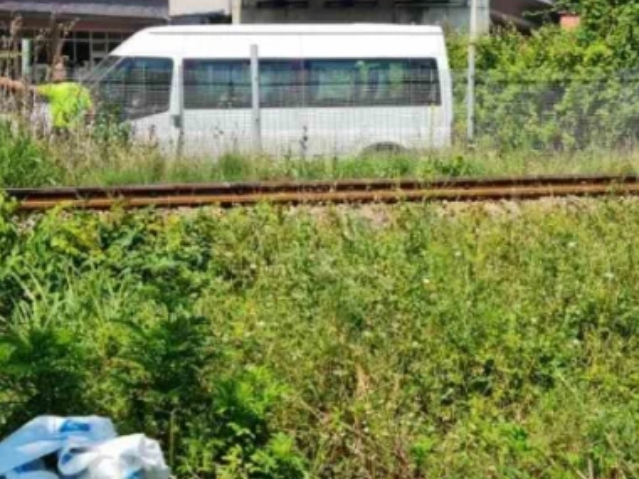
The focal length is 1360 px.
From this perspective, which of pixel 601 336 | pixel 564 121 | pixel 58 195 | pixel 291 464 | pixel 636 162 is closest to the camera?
pixel 291 464

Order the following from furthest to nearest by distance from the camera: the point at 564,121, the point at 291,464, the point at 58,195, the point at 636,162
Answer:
the point at 564,121, the point at 636,162, the point at 58,195, the point at 291,464

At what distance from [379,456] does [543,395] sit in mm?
1225

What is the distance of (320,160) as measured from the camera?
14812 mm

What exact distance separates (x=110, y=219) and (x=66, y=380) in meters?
3.54

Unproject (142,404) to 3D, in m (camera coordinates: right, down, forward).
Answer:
(-0.72, 0.68, 5.71)

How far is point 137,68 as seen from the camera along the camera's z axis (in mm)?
16903

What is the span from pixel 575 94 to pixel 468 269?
9.42m

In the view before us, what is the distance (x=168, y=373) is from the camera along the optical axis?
561 centimetres

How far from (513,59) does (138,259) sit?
18918 mm

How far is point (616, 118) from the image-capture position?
56.7 feet

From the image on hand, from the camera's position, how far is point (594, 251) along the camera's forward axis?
8.57 metres

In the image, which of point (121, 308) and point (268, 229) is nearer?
point (121, 308)

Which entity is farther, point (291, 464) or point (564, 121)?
point (564, 121)

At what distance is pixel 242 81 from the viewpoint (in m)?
17.2

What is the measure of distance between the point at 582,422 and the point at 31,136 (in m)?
8.76

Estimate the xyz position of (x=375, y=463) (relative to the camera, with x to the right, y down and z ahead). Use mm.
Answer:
(214, 836, 5103)

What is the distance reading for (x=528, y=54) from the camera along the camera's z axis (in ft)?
87.4

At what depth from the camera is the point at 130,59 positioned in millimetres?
17003

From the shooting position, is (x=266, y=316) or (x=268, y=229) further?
(x=268, y=229)

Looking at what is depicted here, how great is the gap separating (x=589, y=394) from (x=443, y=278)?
79.8 inches

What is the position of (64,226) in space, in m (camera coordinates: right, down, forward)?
(-1.64, -0.09, 9.02)

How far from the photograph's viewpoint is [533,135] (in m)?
17.0
